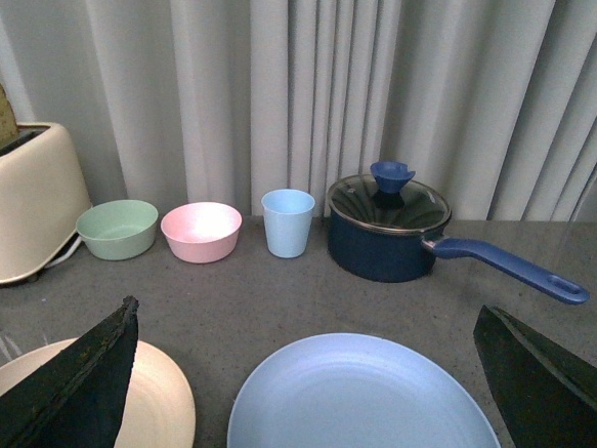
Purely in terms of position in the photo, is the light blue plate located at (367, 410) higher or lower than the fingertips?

In the photo, the light blue plate located at (367, 410) appears lower than the fingertips.

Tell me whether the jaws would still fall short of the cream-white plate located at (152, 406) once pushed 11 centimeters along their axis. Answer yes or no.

Yes.

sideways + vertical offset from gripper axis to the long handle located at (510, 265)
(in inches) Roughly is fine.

The sideways and vertical offset from the gripper's axis to the long handle located at (510, 265) is 10 inches to the right and 7 inches down.

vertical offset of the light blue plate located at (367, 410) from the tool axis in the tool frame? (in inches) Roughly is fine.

In gripper coordinates, the vertical correction needed to align with the light blue plate located at (367, 410) is 11 inches down.

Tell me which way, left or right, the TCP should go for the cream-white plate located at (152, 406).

To bring the tool in line with the cream-white plate located at (152, 406), nudge it left.

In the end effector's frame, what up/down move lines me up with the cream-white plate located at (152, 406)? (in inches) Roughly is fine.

For the arm to point straight at the cream-white plate located at (152, 406), its up/down shift in the gripper's frame is 10 inches down.

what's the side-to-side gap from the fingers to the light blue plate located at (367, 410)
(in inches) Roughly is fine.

The left/right displacement of the light blue plate located at (367, 410) relative to the tool tip is 3 inches to the right.

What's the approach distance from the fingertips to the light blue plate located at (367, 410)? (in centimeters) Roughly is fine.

In the gripper's forward direction, the gap from the tips to the light blue plate located at (367, 410) measures 17 centimeters.

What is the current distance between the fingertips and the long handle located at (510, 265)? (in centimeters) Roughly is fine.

The separation between the fingertips and the long handle located at (510, 265) measures 43 centimeters.

